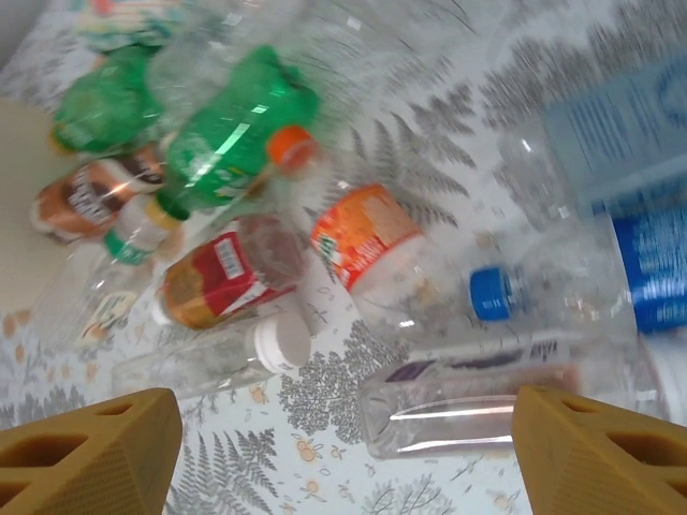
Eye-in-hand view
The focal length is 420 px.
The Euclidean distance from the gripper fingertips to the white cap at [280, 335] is 18 centimetres.
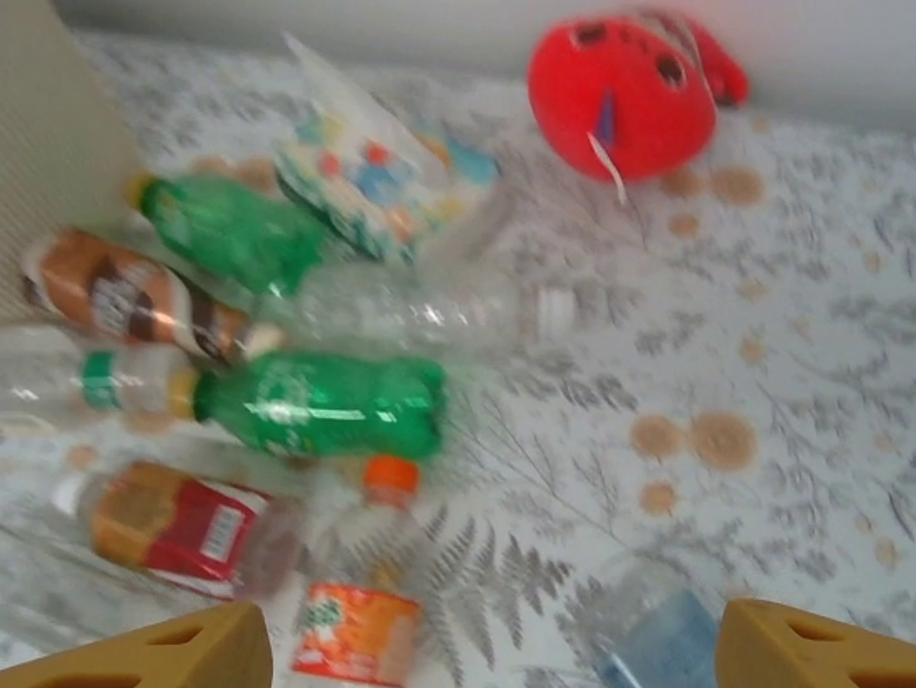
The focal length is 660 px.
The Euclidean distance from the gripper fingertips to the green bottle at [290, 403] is 28 centimetres.
